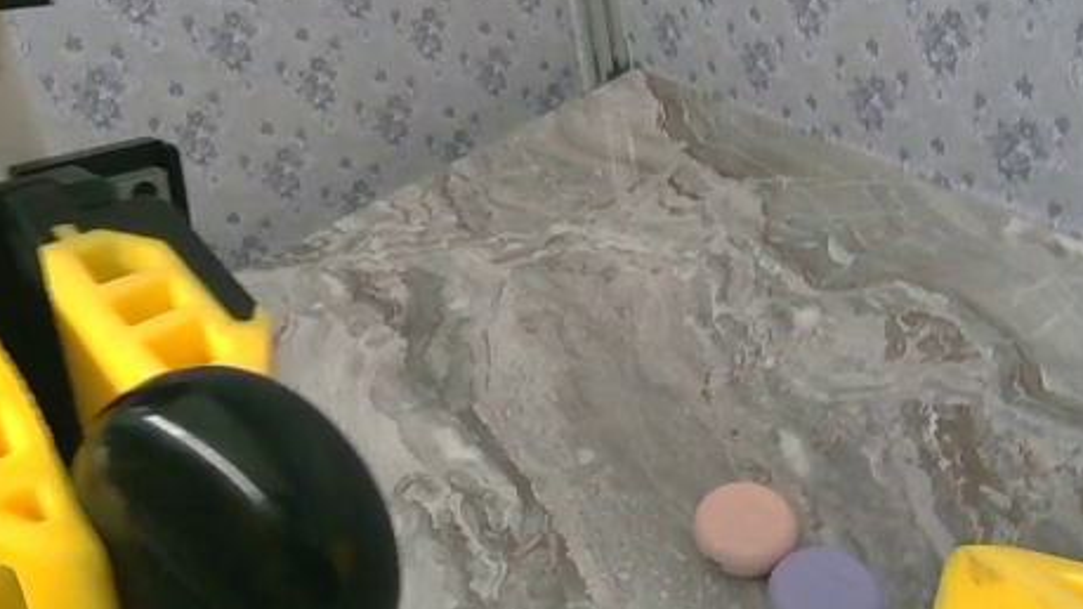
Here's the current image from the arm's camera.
Is the 100 millimeters finger gap wide enough to fit the pale pink puck? (Y/N)
Y
Can you tell whether the black earbud is farther from the camera or closer to it than the pale pink puck?
closer
The pale pink puck is fixed in place; which horizontal direction should the black earbud be shifted to reach it?
right
Should the lilac blob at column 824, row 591 be moved right or left so that it lands in the horizontal middle of the photo?
left
To reach where the black earbud sits, must the lilac blob move closer to the camera or farther from the camera?
closer
